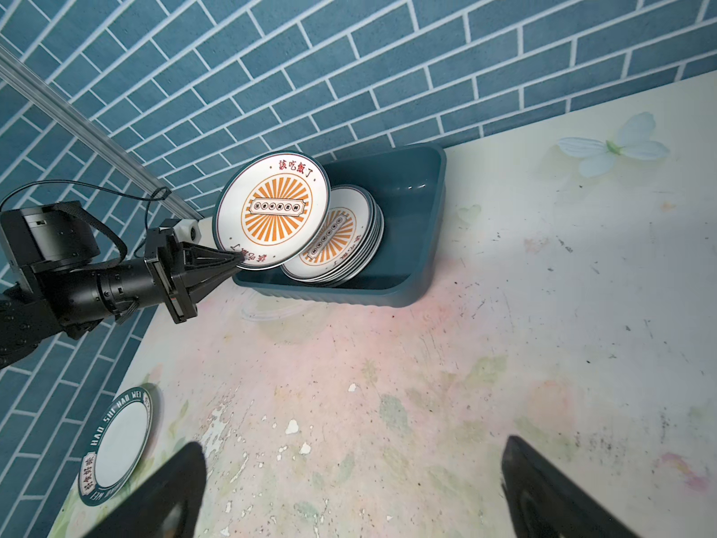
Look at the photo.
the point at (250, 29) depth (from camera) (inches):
18.6
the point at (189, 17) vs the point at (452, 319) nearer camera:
point at (452, 319)
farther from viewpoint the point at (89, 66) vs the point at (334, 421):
point at (89, 66)
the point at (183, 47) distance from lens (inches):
20.0
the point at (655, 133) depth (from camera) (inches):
15.9
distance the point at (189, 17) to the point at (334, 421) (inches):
23.6
